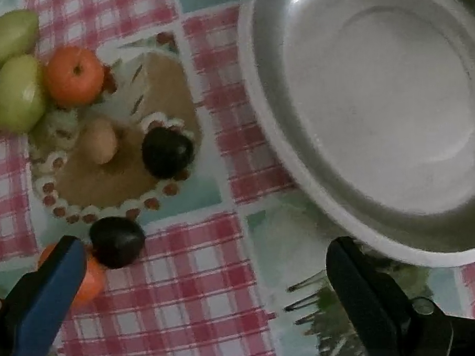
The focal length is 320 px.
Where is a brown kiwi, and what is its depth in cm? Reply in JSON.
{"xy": [100, 139], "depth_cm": 16.5}
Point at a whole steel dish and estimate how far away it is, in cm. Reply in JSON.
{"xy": [399, 84], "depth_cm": 17.7}
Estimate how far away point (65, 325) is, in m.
0.16
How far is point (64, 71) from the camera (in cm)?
16.8
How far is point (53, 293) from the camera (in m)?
0.08
